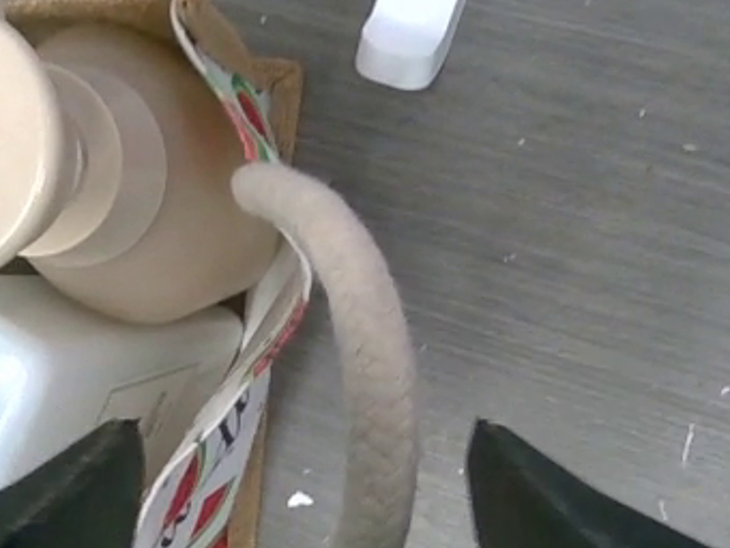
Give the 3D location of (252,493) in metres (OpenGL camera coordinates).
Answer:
(-0.047, -0.091, -0.344)

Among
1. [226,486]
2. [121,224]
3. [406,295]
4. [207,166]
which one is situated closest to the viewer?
[121,224]

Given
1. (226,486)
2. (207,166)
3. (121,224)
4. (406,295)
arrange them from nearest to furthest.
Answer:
1. (121,224)
2. (207,166)
3. (226,486)
4. (406,295)

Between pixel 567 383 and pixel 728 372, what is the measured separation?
5.8cm

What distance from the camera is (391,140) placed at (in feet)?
1.11

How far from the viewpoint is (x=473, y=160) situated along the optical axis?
0.33 m

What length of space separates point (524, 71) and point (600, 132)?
0.04m

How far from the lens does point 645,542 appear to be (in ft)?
0.30

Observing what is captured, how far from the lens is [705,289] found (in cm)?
32.0

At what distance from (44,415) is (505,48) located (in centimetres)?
22.3

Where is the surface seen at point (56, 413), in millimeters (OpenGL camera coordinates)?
(-75, -34, -200)

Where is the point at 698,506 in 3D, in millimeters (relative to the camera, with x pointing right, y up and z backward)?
(126, -88, -319)

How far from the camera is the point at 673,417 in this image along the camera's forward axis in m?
0.32

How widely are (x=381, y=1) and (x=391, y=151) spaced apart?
2.20 inches

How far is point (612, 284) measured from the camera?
32.5 cm

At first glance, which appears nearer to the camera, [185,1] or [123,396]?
[185,1]

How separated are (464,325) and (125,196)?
17.9 cm

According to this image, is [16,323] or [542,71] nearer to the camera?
[16,323]

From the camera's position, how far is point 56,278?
0.21 meters

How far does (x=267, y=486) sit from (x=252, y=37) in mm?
185

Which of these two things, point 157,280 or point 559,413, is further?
point 559,413

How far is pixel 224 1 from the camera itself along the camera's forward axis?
0.35m

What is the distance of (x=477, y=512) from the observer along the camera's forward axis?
5.65 inches
